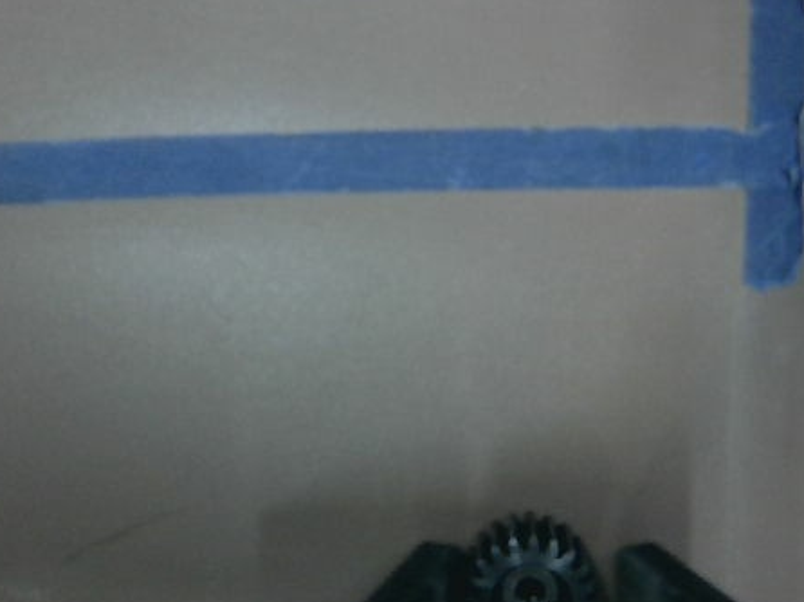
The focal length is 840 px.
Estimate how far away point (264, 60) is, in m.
0.14
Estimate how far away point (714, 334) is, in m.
0.14
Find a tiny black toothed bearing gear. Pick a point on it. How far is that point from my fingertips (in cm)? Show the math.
Where the fingertips would meet: pixel (534, 571), depth ≈ 16.0 cm
Tiny black toothed bearing gear: pixel (534, 579), depth ≈ 13.9 cm
Forward = object depth − fingertip depth = 13.9 − 16.0 = -2.1 cm
Right of the fingertips ≈ -0.2 cm
Down from the fingertips ≈ -0.6 cm
Straight-line distance = √(forward² + right² + down²) = √((-2.1)² + (-0.2)² + (-0.6)²) = 2.2 cm
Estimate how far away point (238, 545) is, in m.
0.15
